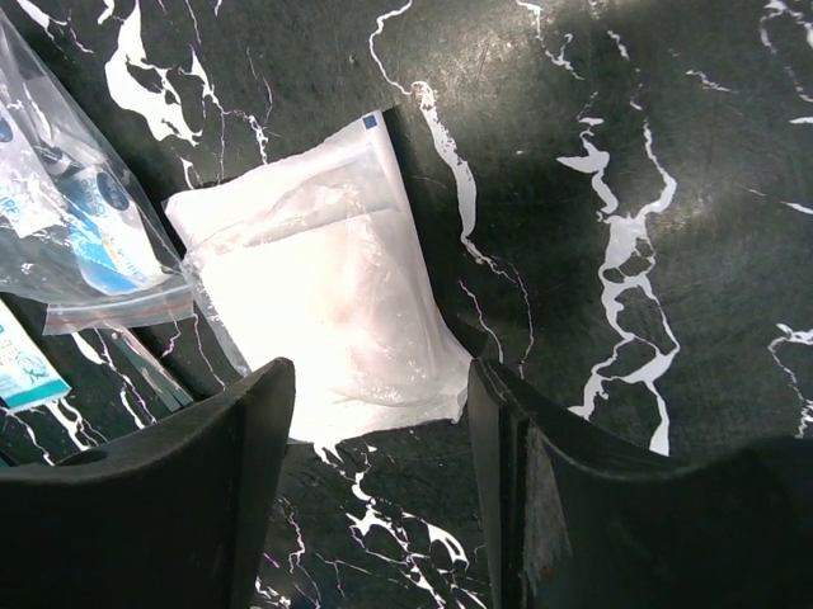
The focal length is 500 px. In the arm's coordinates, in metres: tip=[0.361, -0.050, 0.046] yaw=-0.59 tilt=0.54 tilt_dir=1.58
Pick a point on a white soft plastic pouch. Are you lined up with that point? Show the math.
White soft plastic pouch: at (324, 305)
Where the gripper would land: (400, 335)
Offset right in the image ≈ -0.027 m
Offset up in the image ≈ 0.007 m
Image right, in the arm's axes = (cos(yaw), sin(yaw)) = (cos(-0.59), sin(-0.59)) = (0.831, -0.556)
Image up, in the arm's axes = (-sin(yaw), cos(yaw)) = (0.556, 0.831)
Move = offset right * image right + offset up * image up = -0.027 * (0.831, -0.556) + 0.007 * (0.556, 0.831) = (-0.019, 0.021) m
New position = tip + move = (0.361, -0.050) + (-0.019, 0.021) = (0.342, -0.029) m
Distance to move = sqrt((-0.019)^2 + 0.021^2) = 0.028 m
Lined up (within 0.02 m)? 0.028 >= 0.02, so no
